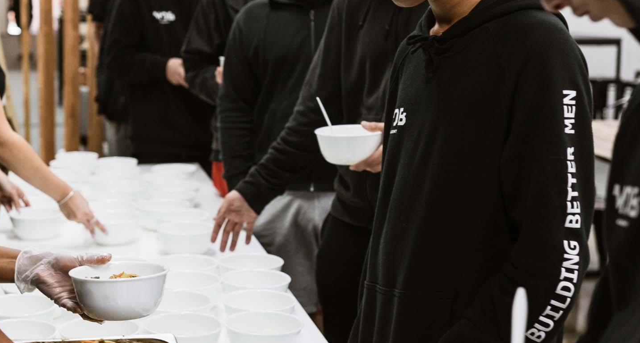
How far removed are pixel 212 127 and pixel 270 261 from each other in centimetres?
176

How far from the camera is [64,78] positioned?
5.35 m

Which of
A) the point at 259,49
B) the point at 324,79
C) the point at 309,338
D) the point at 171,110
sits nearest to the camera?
the point at 309,338

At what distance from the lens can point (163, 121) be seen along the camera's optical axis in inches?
168

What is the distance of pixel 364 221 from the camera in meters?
2.41

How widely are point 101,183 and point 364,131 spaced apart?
1.64m

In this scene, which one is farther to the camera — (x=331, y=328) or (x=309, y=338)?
(x=331, y=328)

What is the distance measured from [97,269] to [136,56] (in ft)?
8.99

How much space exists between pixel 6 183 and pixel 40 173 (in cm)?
43

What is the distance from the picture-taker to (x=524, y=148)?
4.51 feet

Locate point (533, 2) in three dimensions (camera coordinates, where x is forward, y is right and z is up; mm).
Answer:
(1455, 342, 272)

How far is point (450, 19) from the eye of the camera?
5.22 ft

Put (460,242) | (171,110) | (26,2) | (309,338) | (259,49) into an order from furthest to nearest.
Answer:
(26,2)
(171,110)
(259,49)
(309,338)
(460,242)

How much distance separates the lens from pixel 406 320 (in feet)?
4.92

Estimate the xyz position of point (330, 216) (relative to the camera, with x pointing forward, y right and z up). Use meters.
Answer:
(2.58, 0.03, -0.13)

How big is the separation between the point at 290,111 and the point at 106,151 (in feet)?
7.88

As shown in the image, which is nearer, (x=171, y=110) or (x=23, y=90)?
(x=171, y=110)

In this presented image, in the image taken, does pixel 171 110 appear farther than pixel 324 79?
Yes

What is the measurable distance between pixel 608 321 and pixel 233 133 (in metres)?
2.39

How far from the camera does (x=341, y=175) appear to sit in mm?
2516

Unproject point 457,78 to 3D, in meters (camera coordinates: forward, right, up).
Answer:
(1.45, 0.22, 0.15)

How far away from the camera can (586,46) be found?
30.1 ft

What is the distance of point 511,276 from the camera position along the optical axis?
136cm
